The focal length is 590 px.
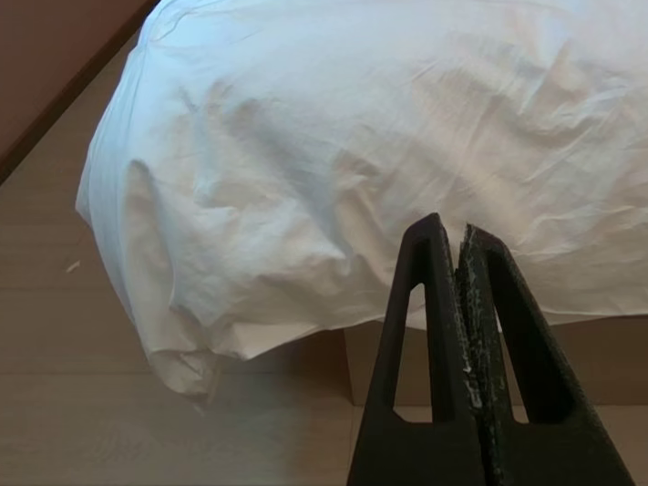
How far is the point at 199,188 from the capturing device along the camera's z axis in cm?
54.5

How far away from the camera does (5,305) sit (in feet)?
3.816

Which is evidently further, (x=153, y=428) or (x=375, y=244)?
(x=153, y=428)

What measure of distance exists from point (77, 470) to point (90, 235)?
0.539 metres

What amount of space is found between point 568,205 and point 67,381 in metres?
0.851

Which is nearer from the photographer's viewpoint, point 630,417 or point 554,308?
point 554,308

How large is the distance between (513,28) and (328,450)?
0.621 m

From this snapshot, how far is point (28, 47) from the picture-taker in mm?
1597

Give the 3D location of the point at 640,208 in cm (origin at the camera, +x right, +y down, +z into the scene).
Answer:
(26.9, -3.0, 47.2)

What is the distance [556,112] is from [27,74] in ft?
4.829

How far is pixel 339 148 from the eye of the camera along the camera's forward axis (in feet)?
1.645

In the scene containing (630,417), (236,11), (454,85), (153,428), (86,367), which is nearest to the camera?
(454,85)

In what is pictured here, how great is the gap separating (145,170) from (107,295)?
66.5 centimetres

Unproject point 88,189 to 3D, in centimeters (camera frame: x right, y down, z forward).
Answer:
(-24.1, -5.5, 66.2)

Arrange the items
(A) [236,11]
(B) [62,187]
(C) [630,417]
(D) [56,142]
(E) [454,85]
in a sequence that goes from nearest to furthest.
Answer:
(E) [454,85], (A) [236,11], (C) [630,417], (B) [62,187], (D) [56,142]

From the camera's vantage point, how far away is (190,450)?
886mm

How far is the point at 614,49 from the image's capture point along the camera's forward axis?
1.548ft

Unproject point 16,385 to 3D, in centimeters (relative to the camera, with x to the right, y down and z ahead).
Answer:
(-48.8, 23.1, 102.3)

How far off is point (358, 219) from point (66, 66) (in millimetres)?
1499

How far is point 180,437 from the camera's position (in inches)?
35.64

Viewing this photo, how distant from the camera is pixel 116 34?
2020mm

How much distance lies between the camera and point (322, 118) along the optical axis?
50.5 cm
